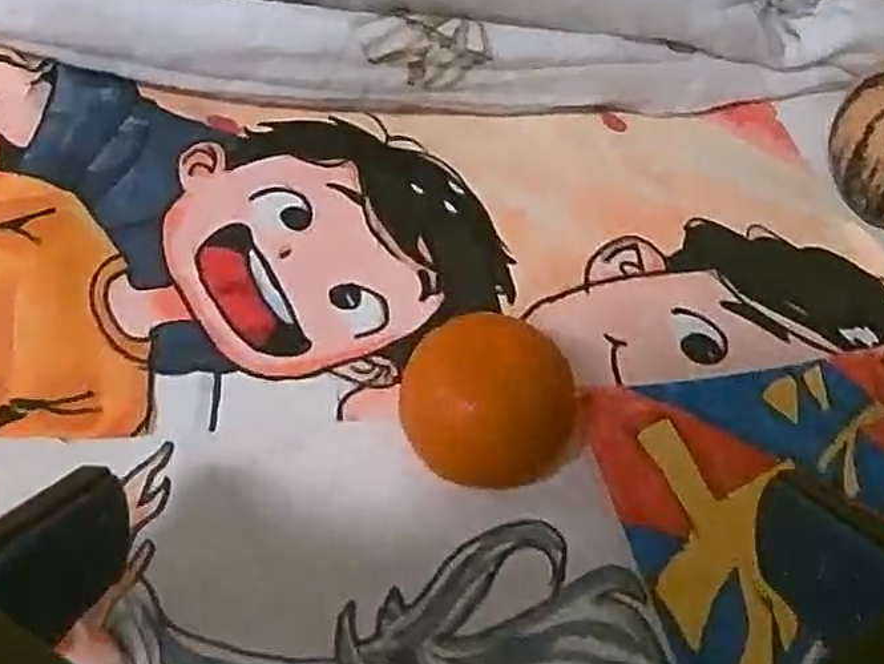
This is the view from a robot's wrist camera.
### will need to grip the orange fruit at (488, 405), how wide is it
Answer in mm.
34

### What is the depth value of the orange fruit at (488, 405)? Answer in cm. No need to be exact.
18

